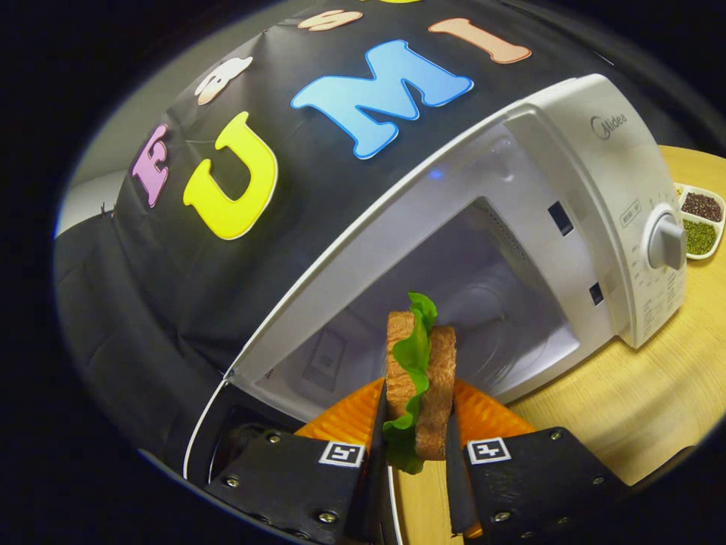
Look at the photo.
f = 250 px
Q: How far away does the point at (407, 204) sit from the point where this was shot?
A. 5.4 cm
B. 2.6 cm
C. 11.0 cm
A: C.
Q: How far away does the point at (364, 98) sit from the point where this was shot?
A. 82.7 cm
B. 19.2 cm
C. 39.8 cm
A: C.
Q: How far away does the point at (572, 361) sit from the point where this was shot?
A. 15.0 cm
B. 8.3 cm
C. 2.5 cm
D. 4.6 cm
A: A.
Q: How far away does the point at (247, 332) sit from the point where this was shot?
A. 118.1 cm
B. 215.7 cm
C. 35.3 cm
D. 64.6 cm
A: D.
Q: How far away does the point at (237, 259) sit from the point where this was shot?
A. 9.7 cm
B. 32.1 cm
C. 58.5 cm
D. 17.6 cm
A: C.
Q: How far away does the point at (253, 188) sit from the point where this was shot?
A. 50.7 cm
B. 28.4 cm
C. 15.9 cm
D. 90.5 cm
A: A.
